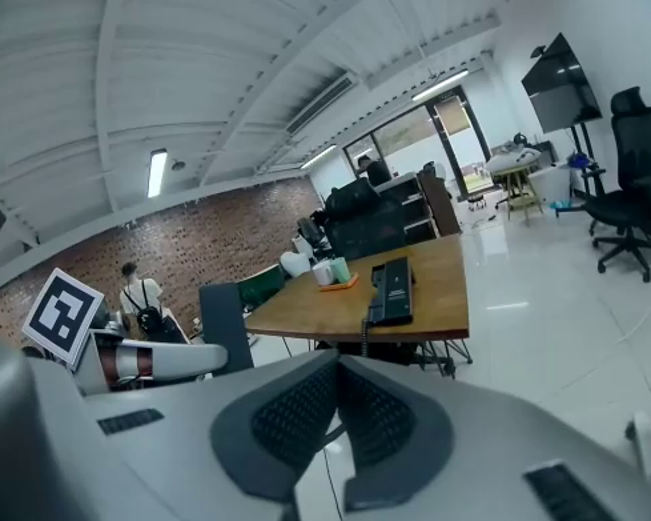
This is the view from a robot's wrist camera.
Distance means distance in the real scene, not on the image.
Distance from point 268,127 to point 197,159? Tell me briefly.
Answer: The estimated distance from point 268,127 to point 197,159 is 1.34 m.
Need depth of point 401,81 from the camera. Use a full sentence.
Answer: Relative to the camera, point 401,81 sits at a depth of 2.83 m.
Guess how far point 268,127 is from the lens. Tell me briefly.
Answer: Looking through the camera, point 268,127 is about 2.96 m away.
